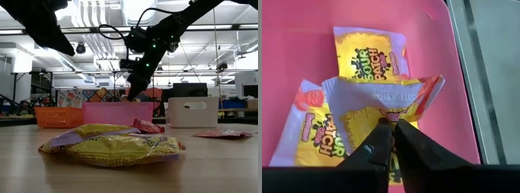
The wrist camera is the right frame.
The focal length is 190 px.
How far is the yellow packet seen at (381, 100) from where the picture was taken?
10.0 cm
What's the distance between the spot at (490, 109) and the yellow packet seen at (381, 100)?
158.3 cm
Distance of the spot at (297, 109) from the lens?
15.7 cm
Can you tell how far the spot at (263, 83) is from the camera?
16.4 cm
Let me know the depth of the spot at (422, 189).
6.7 cm
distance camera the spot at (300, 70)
17.9 cm
